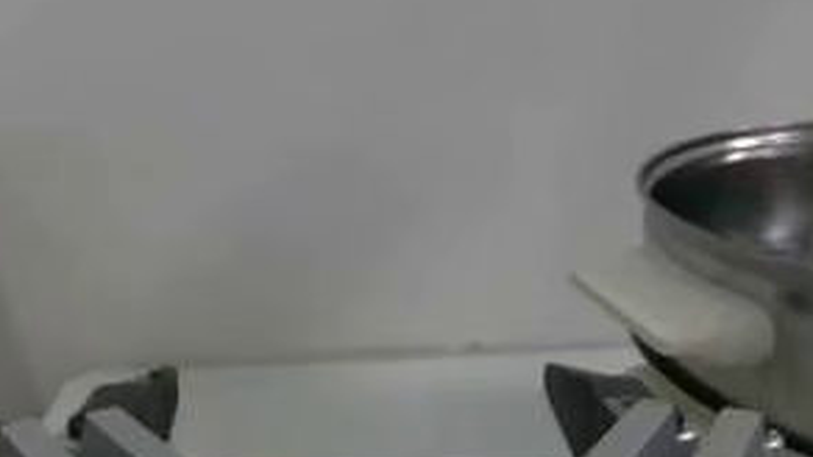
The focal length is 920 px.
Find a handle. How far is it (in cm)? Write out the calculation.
Position in the image: (689, 316)
Edge pixels: (597, 273), (767, 356)
Size in pixels = √((767 - 597)² + (356 - 273)²) = 189 px
Physical size ≈ 7.9 cm
Distance = focal length × physical size / size in pixels = 920 × 7.9 / 189 = 38.5 cm
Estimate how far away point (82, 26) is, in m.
0.709
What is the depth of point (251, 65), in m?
0.713
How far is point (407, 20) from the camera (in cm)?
70.0
